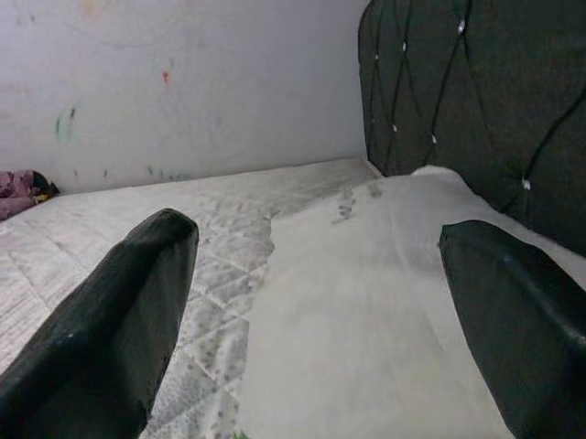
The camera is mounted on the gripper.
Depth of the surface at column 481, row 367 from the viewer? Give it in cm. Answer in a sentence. The z-distance from the camera to the surface at column 481, row 367 is 8.6 cm.
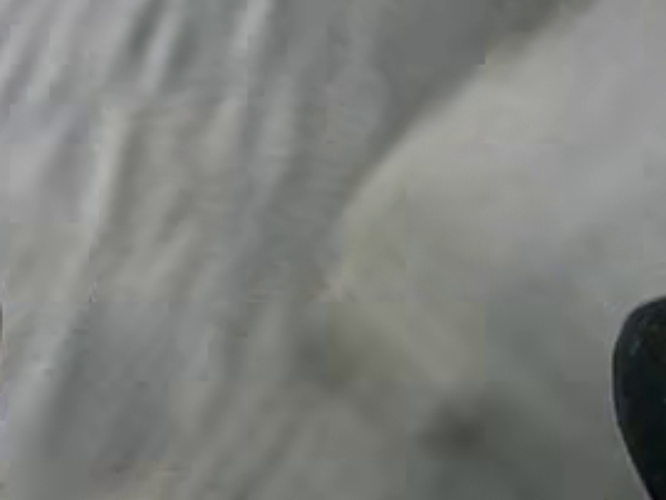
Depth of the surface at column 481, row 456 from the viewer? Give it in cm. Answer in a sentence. The z-distance from the camera to the surface at column 481, row 456 is 39.1 cm.
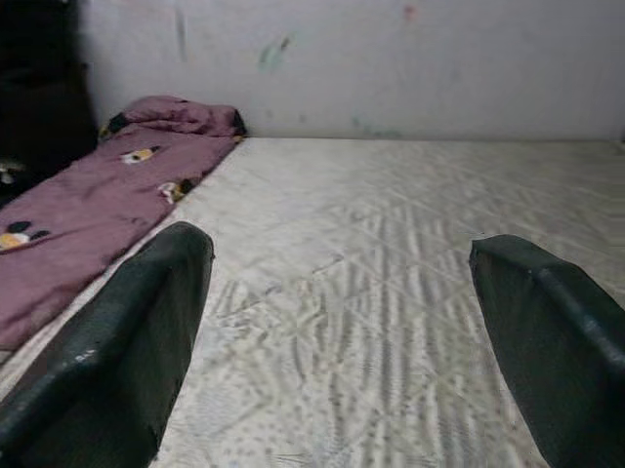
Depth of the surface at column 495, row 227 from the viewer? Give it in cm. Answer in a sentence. The z-distance from the camera to the surface at column 495, row 227 is 85.7 cm.
